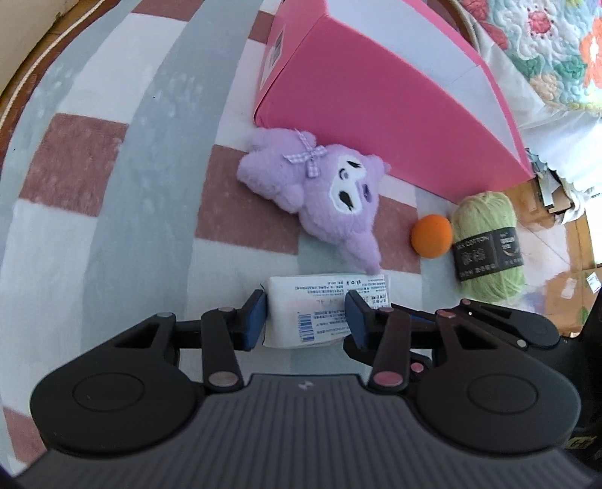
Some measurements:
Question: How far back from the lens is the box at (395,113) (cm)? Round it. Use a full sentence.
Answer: Seen from the camera, the box at (395,113) lies at a depth of 18 centimeters.

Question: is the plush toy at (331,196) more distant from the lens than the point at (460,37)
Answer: nope

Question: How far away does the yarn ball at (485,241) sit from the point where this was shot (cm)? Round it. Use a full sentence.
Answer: The range from the camera to the yarn ball at (485,241) is 24 centimeters.

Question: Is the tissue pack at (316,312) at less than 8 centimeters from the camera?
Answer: nope

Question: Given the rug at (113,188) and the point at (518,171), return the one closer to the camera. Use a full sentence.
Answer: Comparing the rug at (113,188) with the point at (518,171), the nearer to the camera is the rug at (113,188).

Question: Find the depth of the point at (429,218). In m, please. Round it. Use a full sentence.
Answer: The distance from the camera to the point at (429,218) is 0.24 meters.

